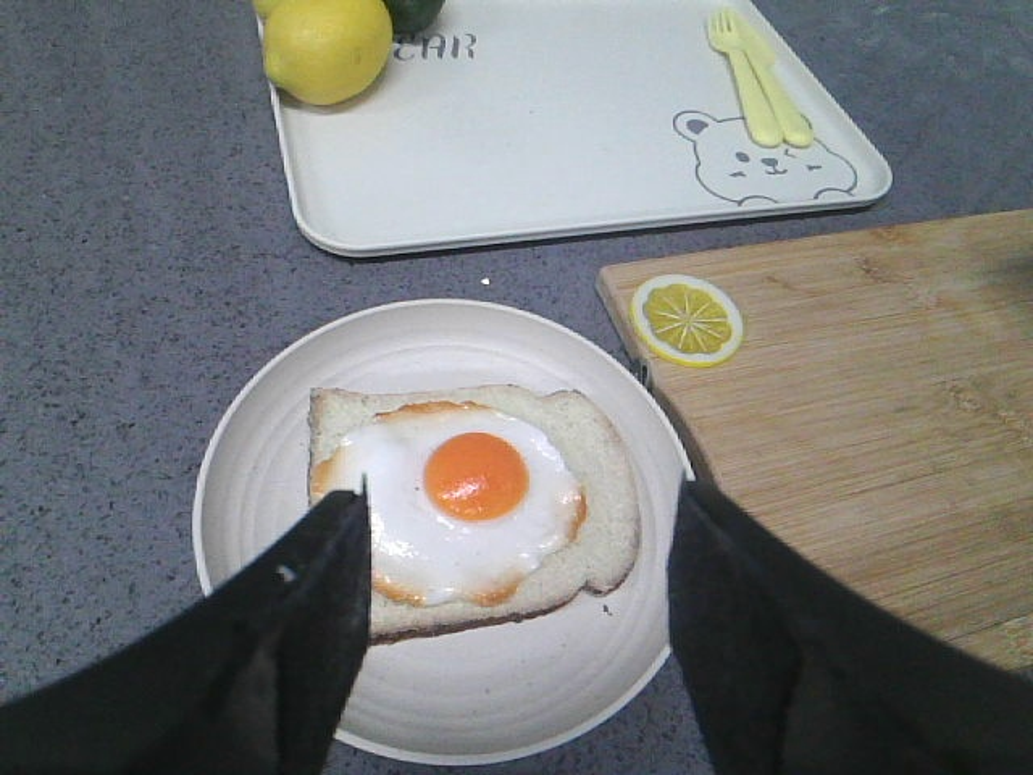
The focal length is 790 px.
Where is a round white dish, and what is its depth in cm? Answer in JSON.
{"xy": [486, 695], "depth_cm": 28.9}
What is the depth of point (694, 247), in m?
0.458
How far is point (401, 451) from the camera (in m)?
0.321
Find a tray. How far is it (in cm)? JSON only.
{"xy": [528, 120], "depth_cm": 50.6}
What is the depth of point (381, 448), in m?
0.320
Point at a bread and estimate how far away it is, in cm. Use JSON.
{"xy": [593, 564], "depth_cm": 31.3}
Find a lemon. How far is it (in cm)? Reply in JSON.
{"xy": [686, 318], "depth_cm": 39.6}
